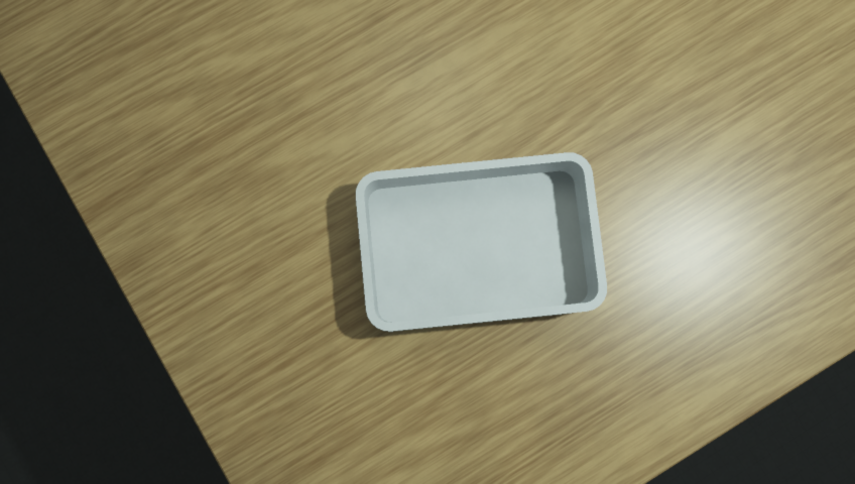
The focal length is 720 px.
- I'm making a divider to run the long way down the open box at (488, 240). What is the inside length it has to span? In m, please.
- 0.217 meters
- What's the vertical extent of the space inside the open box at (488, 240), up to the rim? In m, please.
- 0.048 meters
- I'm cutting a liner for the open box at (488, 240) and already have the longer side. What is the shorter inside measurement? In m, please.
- 0.140 meters
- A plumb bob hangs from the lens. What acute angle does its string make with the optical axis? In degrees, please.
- 6°
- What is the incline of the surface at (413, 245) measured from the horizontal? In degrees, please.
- 0°
